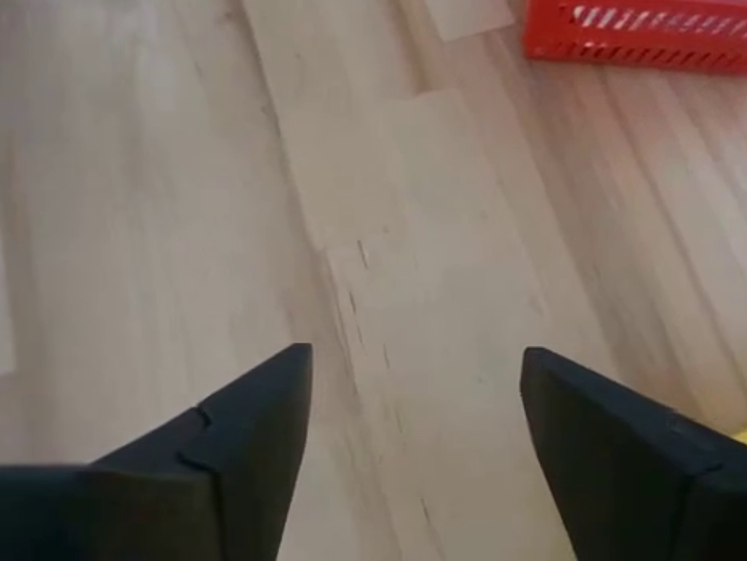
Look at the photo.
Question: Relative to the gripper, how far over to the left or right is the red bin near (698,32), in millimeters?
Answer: right by 128

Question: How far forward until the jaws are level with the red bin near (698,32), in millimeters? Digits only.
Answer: 152

